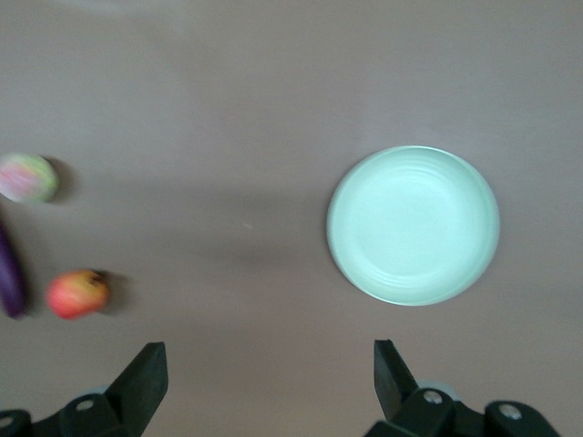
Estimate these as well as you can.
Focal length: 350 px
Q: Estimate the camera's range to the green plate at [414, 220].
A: Around 506 mm.
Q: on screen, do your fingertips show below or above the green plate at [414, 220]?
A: Below.
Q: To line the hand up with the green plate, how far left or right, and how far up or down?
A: 187 mm right, then 19 mm up.
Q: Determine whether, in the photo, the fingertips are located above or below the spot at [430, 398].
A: Above.
